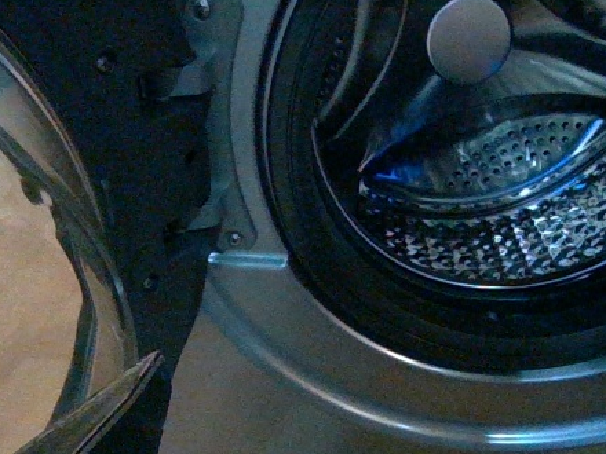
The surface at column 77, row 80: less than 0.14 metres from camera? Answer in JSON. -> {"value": false}
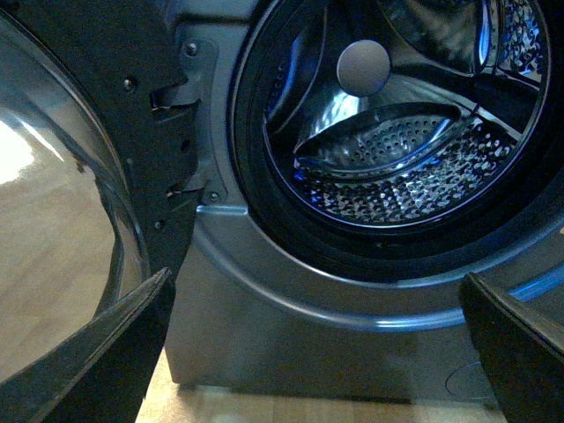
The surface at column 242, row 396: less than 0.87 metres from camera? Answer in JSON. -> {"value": true}
